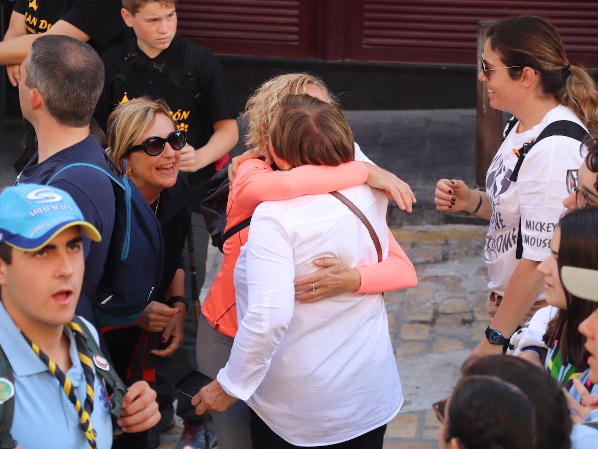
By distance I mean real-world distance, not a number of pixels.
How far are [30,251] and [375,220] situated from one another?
1896 mm

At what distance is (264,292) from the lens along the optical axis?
16.8 ft

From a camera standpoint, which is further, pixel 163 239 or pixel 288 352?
pixel 163 239

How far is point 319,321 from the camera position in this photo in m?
5.47

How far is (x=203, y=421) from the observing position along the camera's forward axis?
7.71 m

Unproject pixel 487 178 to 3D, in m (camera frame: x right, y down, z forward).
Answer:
(0.82, -0.20, 6.80)

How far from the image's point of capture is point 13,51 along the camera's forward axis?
8.77m

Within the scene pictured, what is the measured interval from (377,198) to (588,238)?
4.59 feet

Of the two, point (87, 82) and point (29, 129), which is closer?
point (87, 82)

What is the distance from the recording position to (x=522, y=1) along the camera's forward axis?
15.7m

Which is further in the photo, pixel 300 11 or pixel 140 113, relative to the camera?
pixel 300 11

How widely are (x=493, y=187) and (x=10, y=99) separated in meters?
10.8

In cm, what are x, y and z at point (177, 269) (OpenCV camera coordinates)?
(-59, 22, 754)

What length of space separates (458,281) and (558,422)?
8.09m

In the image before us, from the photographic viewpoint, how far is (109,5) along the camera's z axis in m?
8.99

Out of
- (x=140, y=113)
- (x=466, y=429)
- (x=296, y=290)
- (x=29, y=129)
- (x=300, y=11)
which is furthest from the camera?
(x=300, y=11)

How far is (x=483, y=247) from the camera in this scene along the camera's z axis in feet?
41.0

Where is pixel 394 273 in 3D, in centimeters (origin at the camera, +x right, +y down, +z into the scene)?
(35, 18, 565)

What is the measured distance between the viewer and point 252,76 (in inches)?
661

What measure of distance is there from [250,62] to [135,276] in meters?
10.8

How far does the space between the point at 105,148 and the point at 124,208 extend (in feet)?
4.14

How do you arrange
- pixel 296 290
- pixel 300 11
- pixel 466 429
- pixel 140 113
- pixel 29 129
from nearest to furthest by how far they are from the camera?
pixel 466 429 < pixel 296 290 < pixel 140 113 < pixel 29 129 < pixel 300 11

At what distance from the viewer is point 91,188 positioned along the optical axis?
5.55 m
